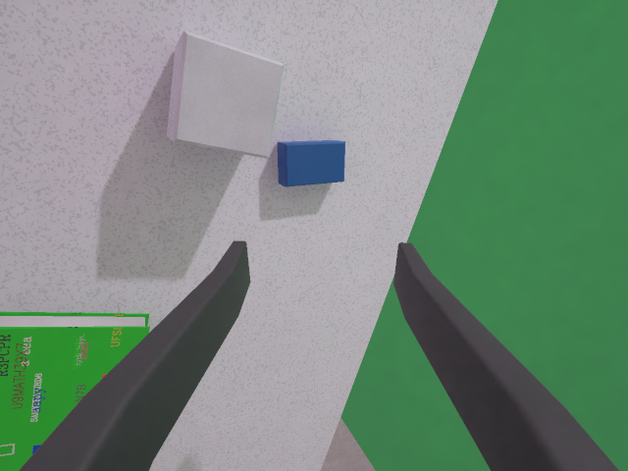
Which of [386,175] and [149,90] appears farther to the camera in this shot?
[386,175]

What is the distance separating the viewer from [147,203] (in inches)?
6.50

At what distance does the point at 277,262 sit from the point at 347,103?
104 mm

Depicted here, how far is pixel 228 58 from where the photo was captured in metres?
0.126

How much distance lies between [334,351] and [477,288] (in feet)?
1.358

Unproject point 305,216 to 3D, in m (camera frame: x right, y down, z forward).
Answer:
(-0.005, -0.012, 0.206)

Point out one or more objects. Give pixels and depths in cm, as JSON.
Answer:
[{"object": "cube", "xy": [223, 96], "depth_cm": 13.0}, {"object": "block", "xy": [310, 162], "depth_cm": 18.3}]

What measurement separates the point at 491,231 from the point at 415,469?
45.5 cm

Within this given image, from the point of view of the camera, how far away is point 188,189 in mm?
172

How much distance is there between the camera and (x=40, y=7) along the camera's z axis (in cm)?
12.7

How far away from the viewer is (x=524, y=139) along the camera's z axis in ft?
1.794

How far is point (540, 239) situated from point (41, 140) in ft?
1.904

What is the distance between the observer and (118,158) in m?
0.154

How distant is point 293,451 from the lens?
0.270 meters

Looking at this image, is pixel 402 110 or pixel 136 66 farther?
pixel 402 110

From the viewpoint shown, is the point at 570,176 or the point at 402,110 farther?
the point at 570,176

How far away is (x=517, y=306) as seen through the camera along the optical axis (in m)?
0.513

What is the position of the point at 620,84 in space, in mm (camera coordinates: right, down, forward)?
(410, -202, 449)
